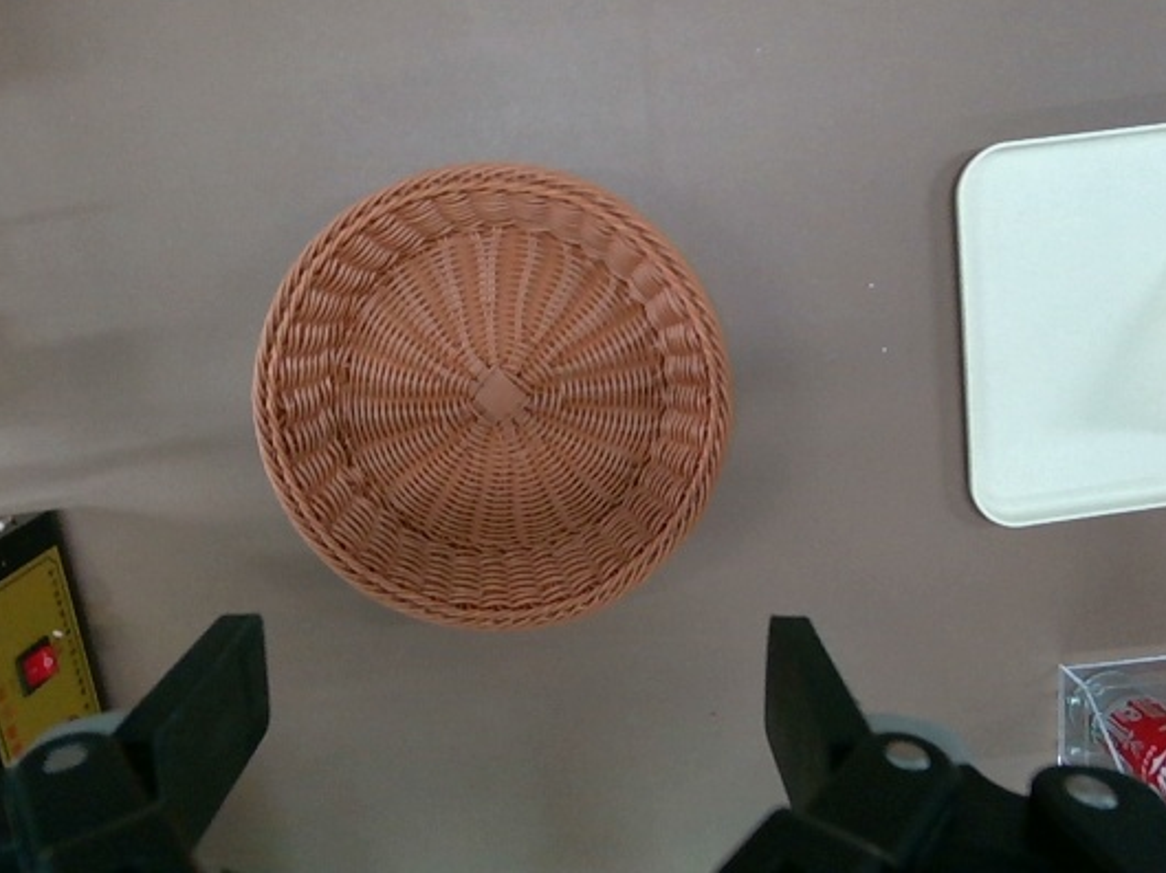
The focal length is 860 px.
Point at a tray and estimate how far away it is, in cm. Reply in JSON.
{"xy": [1074, 322], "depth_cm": 58.2}
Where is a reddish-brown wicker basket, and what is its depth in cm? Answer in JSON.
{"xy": [496, 394], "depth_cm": 56.5}
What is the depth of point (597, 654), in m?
0.61
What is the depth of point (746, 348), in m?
0.58
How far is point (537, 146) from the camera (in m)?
0.55
